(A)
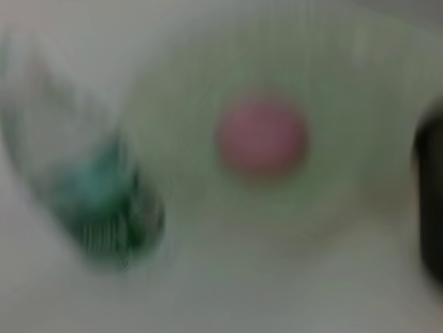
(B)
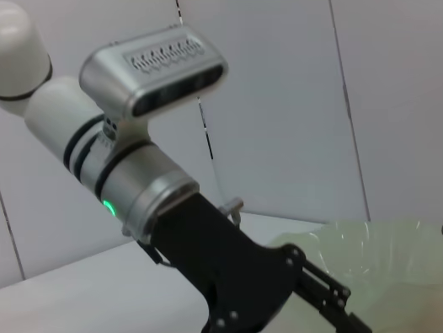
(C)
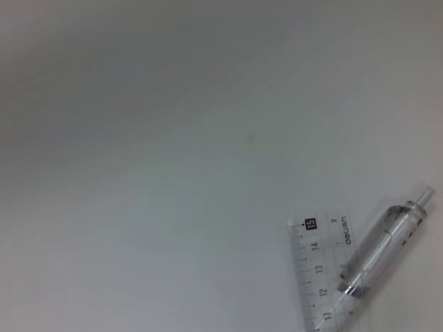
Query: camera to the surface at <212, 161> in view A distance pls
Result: 46.9 centimetres.
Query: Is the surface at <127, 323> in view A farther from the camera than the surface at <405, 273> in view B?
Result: Nope.
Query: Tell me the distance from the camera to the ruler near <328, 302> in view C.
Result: 23.4 centimetres.
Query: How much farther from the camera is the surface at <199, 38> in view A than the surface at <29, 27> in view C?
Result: 29.1 centimetres.
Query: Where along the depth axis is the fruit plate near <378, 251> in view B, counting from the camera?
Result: 57.0 centimetres.
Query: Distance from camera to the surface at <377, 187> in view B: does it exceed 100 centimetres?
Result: Nope.
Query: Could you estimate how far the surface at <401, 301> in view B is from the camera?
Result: 45.1 centimetres.
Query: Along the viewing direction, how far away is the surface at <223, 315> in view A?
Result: 38.1 centimetres.
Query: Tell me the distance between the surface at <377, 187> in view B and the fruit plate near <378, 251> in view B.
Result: 15.5 centimetres.
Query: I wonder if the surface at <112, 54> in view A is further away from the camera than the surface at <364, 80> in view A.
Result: Yep.
